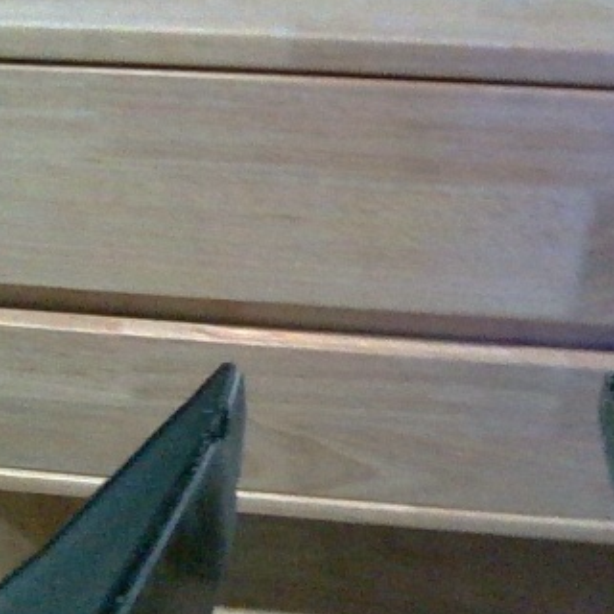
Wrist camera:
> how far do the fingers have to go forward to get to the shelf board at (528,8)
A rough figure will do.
Approximately 12 inches
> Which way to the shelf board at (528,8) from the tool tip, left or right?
Right
